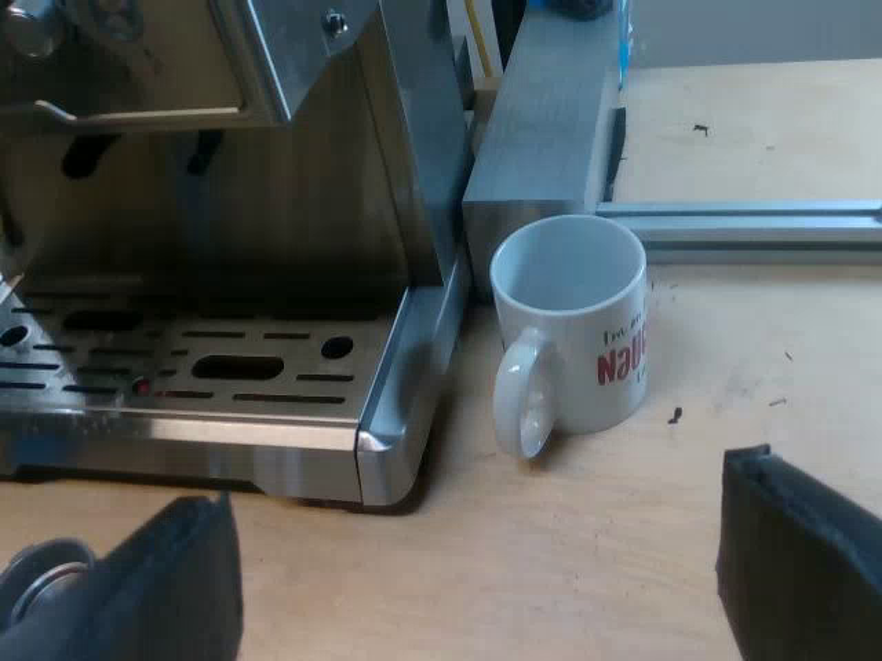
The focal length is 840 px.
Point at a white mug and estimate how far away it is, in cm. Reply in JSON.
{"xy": [572, 331], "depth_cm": 42.1}
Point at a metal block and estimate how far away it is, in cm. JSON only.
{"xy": [545, 124], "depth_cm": 57.0}
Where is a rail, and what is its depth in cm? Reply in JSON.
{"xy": [751, 221], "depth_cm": 54.1}
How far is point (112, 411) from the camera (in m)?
0.48
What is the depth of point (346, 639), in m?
0.41
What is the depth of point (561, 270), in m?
0.48
